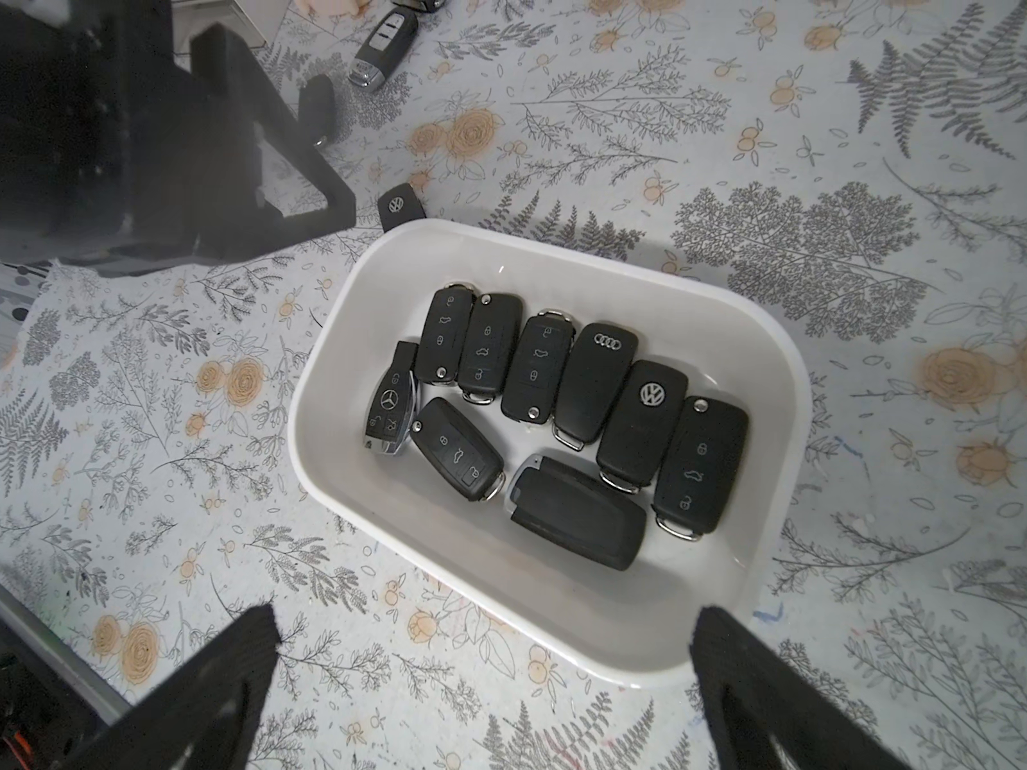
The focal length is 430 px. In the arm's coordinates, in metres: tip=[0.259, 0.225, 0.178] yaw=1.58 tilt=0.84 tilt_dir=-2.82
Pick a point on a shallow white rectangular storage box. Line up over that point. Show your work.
Shallow white rectangular storage box: pixel (615, 621)
Going straight down, the gripper lands at: (577, 578)
Gap right in the picture ≈ 0.020 m
Gap up in the picture ≈ -0.017 m
Picture right, in the arm's axes = (cos(yaw), sin(yaw)) = (cos(1.58), sin(1.58)) = (-0.009, 1.000)
Picture up, in the arm's axes = (-sin(yaw), cos(yaw)) = (-1.000, -0.009)
Move = gap right * picture right + gap up * picture up = 0.020 * (-0.009, 1.000) + (-0.017) * (-1.000, -0.009) = (0.017, 0.020) m
Goal = tip + move = (0.259, 0.225) + (0.017, 0.020) = (0.276, 0.245) m
Length of the move = sqrt(0.017^2 + 0.020^2) = 0.026 m
Already lined up (within 0.02 m)? 0.026 >= 0.02, so no
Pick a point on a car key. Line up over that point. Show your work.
Car key: pixel (710, 434)
Going straight down, the gripper lands at: (577, 578)
Gap right in the picture ≈ 0.074 m
Gap up in the picture ≈ 0.067 m
Picture right, in the arm's axes = (cos(yaw), sin(yaw)) = (cos(1.58), sin(1.58)) = (-0.009, 1.000)
Picture up, in the arm's axes = (-sin(yaw), cos(yaw)) = (-1.000, -0.009)
Move = gap right * picture right + gap up * picture up = 0.074 * (-0.009, 1.000) + 0.067 * (-1.000, -0.009) = (-0.068, 0.073) m
Goal = tip + move = (0.259, 0.225) + (-0.068, 0.073) = (0.191, 0.298) m
Length of the move = sqrt((-0.068)^2 + 0.073^2) = 0.100 m
Already lined up (within 0.02 m)? 0.100 >= 0.02, so no
